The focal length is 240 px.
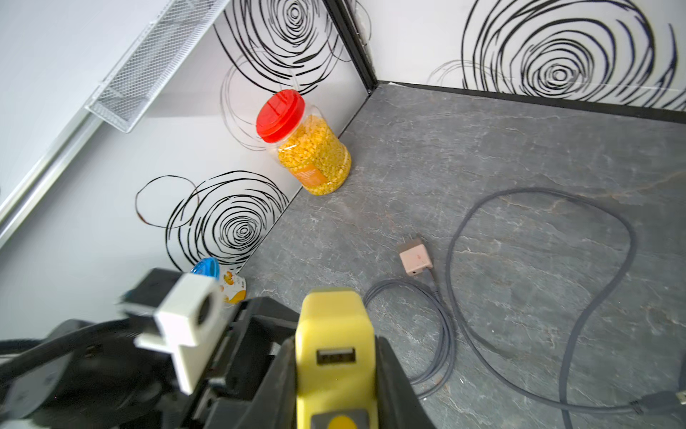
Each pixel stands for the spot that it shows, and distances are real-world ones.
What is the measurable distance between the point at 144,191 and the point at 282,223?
29.6cm

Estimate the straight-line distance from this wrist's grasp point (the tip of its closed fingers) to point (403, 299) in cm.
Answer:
32.0

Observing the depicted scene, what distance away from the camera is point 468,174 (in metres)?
0.42

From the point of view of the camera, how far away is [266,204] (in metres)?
0.68

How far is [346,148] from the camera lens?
0.57m

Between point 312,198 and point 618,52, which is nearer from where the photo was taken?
point 618,52

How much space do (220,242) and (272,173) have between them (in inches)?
8.68

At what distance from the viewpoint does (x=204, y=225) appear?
599mm

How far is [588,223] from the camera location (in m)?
0.31

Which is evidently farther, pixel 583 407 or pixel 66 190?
pixel 66 190

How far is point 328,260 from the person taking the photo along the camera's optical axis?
1.632ft

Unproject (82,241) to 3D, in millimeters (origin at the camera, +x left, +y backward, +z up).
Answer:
(492, -465, -51)

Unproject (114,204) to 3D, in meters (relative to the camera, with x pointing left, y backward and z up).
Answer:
(0.438, -0.475, 0.017)

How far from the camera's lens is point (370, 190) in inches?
20.44

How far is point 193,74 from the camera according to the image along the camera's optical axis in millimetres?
472

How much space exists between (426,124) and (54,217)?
0.73m

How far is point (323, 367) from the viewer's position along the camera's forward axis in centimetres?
7.4

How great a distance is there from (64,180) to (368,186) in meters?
0.56

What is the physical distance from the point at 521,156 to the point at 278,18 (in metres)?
0.54

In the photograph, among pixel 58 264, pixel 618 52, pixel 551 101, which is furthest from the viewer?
pixel 58 264

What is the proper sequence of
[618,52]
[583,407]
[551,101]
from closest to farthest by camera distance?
[583,407]
[618,52]
[551,101]

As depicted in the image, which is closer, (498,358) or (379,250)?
(498,358)

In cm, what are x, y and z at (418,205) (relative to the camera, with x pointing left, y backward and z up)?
(-15.2, -44.4, 1.4)

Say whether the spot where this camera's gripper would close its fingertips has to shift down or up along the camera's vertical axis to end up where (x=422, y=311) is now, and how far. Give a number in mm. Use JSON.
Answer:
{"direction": "down", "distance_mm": 87}

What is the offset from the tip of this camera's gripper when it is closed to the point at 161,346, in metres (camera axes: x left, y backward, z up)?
(0.107, -0.051, -0.025)

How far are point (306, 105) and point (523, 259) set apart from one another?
1.392 feet

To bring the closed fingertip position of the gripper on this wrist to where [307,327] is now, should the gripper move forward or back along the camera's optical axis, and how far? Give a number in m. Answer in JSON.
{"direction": "back", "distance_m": 0.019}
